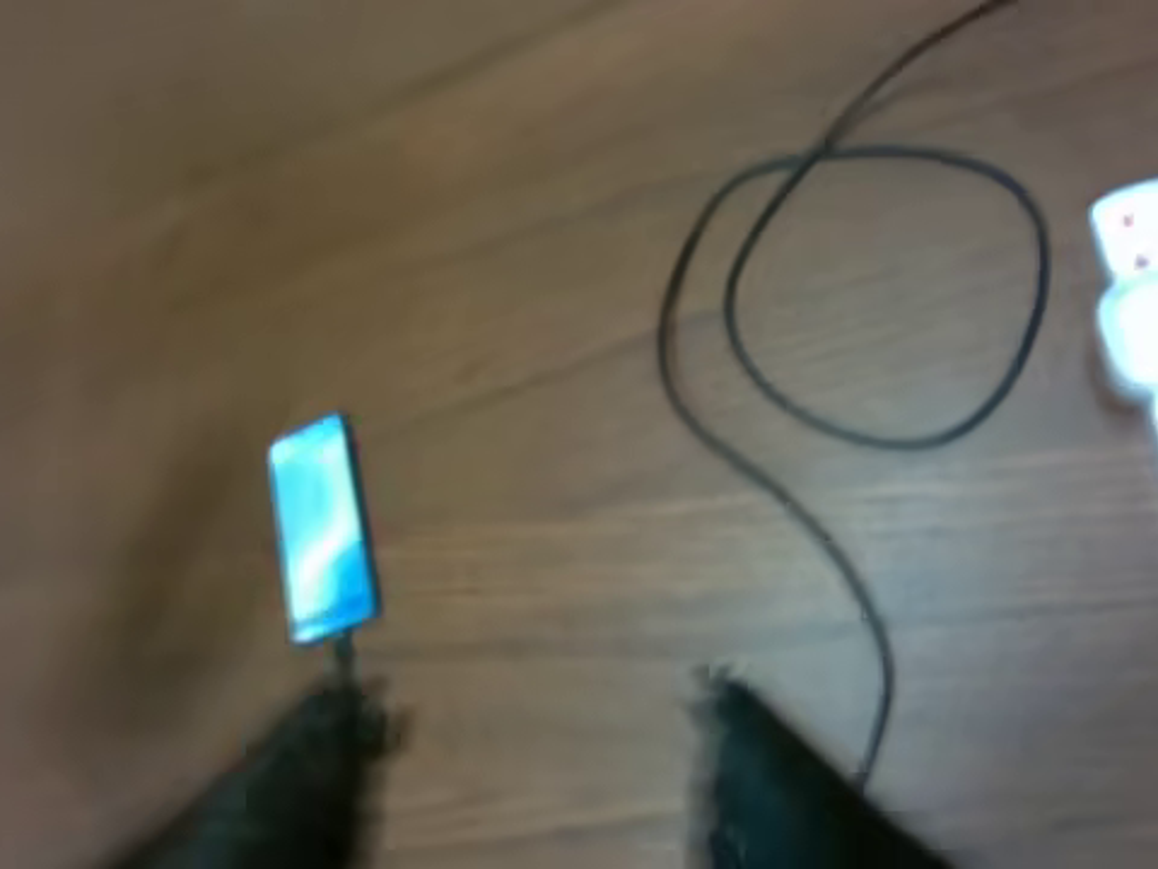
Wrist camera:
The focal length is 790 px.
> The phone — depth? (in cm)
58.1 centimeters
